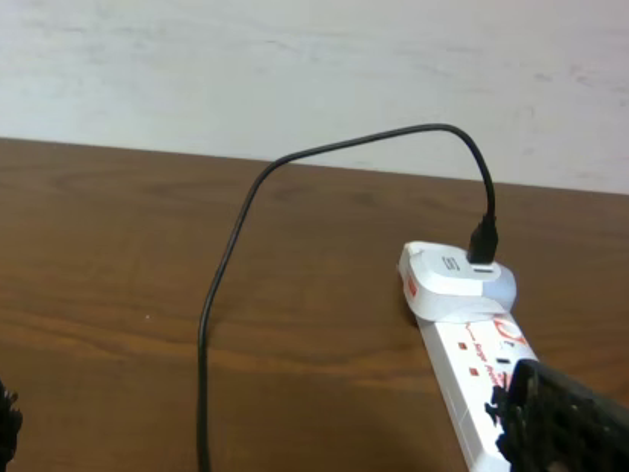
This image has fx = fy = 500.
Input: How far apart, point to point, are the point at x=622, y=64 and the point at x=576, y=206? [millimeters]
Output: 159 mm
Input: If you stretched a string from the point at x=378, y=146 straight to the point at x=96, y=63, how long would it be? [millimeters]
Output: 349 mm
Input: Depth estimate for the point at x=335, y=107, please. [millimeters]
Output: 588 mm
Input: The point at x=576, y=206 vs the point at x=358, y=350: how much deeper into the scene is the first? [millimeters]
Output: 258 mm
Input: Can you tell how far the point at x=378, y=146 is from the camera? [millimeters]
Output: 619 mm
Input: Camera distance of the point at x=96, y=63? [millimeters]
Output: 542 mm
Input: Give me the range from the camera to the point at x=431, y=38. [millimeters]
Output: 554 mm
